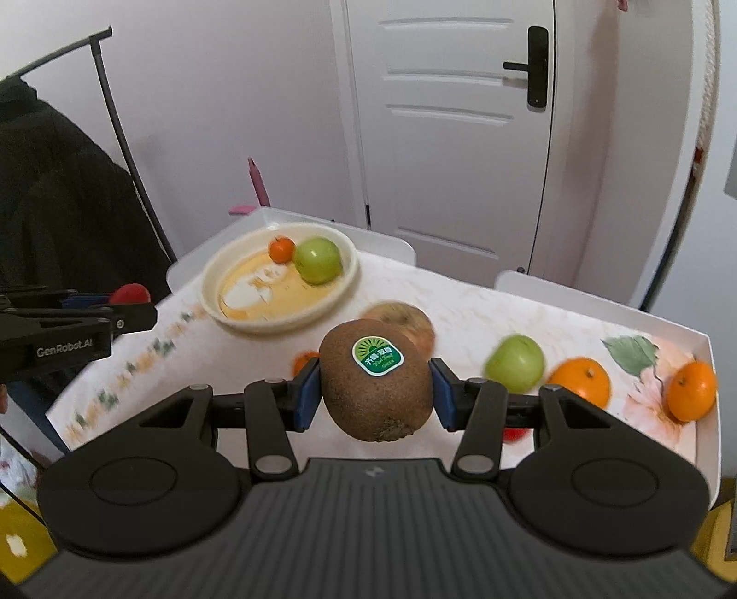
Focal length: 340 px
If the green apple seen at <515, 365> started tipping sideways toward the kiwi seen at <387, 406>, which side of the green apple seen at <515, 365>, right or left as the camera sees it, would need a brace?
left

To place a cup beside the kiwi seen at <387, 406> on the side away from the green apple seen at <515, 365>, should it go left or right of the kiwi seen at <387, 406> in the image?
left

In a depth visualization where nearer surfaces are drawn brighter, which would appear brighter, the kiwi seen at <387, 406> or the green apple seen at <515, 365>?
the kiwi

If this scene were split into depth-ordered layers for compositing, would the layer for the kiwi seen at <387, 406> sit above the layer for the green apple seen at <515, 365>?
yes

